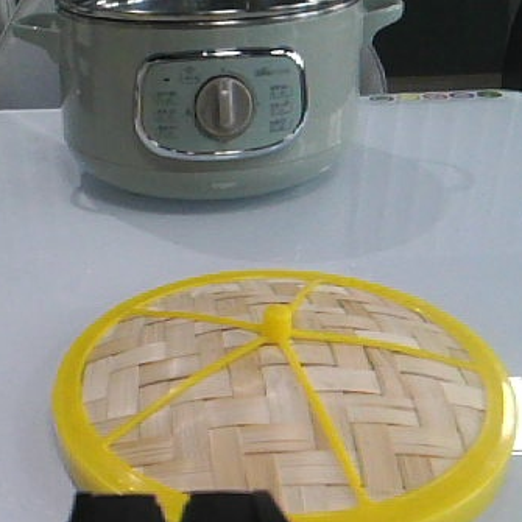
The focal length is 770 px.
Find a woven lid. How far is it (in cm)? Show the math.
Location: (285, 393)
Edges: (72, 347), (504, 470)
Size in pixels = sqrt((504 - 72)^2 + (470 - 347)^2) = 449 px
Physical size ≈ 21.6 cm
Distance = focal length * physical size / size in pixels = 770 * 21.6 / 449 = 37.0 cm
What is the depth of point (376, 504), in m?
0.31
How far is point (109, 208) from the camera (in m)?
0.62
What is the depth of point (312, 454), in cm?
32.2
